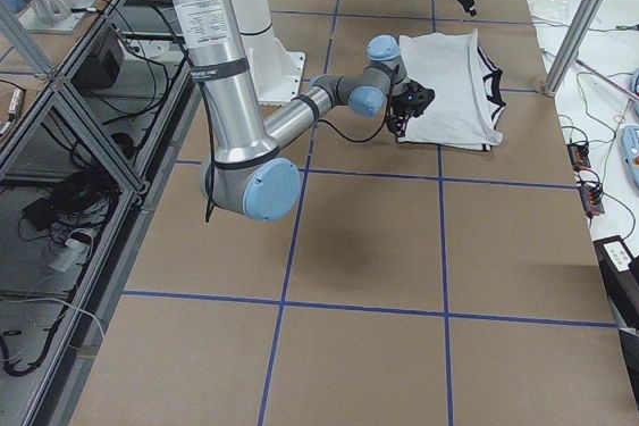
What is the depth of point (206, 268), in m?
1.071
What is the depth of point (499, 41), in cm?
162.2
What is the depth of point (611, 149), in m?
1.440
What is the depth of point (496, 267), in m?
1.076
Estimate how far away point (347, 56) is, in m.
1.563
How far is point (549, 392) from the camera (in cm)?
91.1
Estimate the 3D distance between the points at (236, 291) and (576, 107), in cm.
134.4
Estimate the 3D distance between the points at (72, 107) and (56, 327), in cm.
89.2
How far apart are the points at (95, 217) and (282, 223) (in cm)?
132.7
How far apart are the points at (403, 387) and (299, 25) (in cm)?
135.1
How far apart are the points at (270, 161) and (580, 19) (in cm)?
102.4
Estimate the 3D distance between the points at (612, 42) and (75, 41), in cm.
220.0
